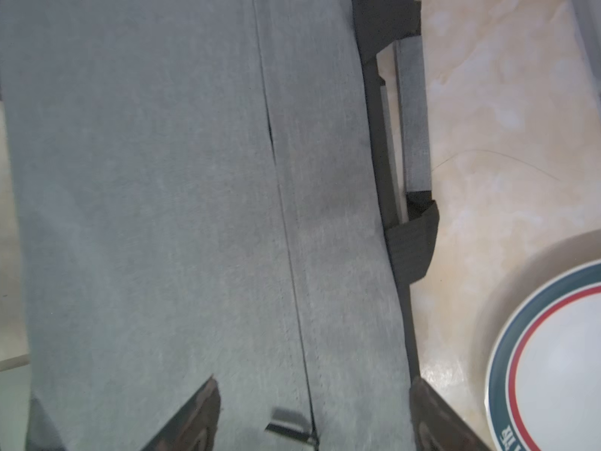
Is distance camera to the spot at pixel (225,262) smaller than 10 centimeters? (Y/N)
N
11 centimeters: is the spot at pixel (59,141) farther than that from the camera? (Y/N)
Y
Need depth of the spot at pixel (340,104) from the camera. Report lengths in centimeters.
17.6 centimeters or so.
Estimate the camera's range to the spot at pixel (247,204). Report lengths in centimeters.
I'd estimate 18.4 centimeters.
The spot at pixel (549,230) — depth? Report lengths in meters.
0.163 meters.
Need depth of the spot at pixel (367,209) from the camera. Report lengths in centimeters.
Approximately 17.7 centimeters.
